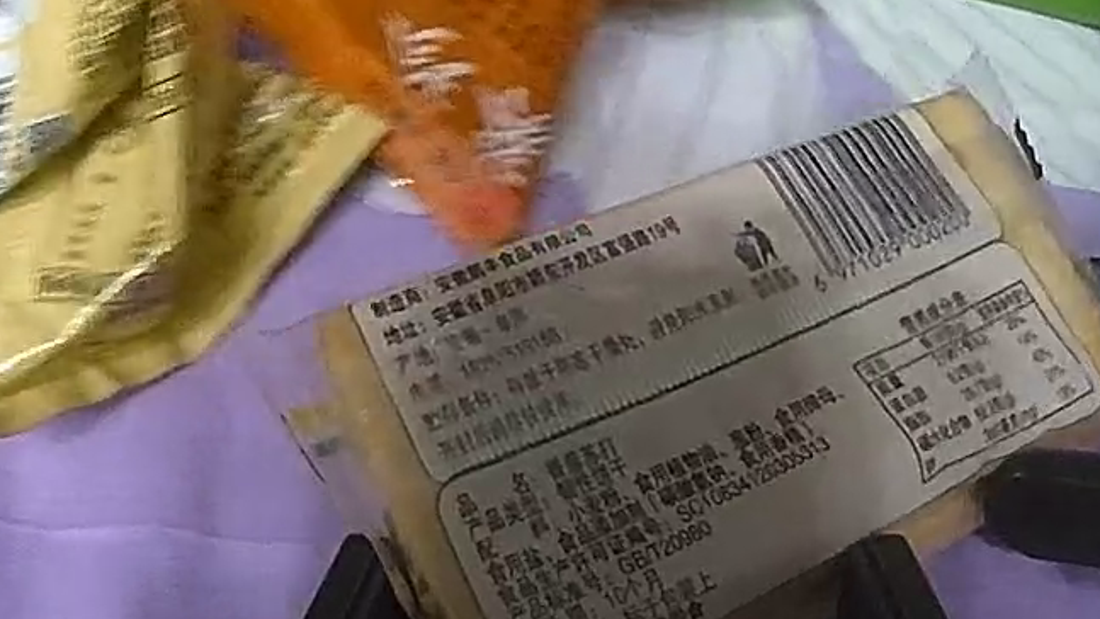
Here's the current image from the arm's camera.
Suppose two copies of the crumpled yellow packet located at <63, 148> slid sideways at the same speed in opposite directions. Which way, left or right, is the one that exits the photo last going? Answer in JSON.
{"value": "right"}
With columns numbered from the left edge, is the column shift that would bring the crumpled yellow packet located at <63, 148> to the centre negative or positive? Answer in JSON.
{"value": "positive"}
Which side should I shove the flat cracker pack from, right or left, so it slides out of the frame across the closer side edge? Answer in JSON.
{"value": "left"}
